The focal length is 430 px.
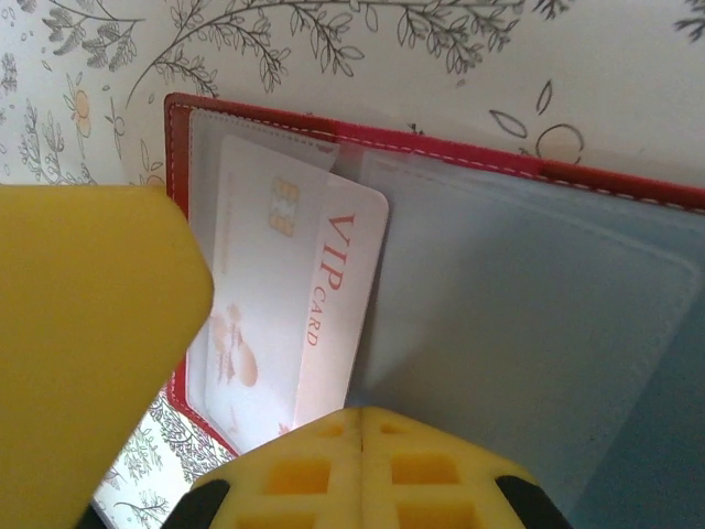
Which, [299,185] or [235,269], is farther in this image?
[235,269]

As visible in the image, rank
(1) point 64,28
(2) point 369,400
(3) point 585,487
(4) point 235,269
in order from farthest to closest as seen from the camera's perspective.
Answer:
(1) point 64,28 > (4) point 235,269 > (2) point 369,400 > (3) point 585,487

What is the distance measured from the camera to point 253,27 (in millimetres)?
106

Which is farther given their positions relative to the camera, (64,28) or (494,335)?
(64,28)

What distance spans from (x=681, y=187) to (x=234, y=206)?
98mm

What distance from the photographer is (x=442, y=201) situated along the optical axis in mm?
82

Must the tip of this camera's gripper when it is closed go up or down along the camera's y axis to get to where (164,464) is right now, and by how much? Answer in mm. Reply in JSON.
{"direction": "down", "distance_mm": 48}

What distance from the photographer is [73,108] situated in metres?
0.17

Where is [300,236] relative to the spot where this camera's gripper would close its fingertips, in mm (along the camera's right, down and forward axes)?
(-15, -42, 11)

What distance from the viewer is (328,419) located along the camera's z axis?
0.273 ft

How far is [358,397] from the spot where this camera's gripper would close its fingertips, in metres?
0.01

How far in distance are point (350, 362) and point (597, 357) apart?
0.05 metres

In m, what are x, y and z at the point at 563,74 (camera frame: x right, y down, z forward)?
(0.033, -0.030, 0.068)

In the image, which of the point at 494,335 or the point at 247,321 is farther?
the point at 247,321

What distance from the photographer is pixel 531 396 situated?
0.08m

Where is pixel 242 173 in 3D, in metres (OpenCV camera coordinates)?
(-0.030, -0.024, 0.113)

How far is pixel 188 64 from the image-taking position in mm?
123

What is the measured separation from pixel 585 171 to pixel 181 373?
14.2cm

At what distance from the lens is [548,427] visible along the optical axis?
7.9 centimetres

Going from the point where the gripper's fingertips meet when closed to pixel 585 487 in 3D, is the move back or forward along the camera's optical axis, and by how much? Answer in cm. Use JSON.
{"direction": "back", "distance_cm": 1.7}

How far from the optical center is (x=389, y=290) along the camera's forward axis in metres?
0.09

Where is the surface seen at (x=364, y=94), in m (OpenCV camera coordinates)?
(0.002, -0.036, 0.091)

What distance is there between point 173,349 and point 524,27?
0.236 feet

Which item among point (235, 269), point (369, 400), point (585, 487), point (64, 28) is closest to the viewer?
point (585, 487)

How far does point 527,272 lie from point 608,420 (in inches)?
1.12

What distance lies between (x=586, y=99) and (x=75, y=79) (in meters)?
0.18

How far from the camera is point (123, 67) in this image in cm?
14.4
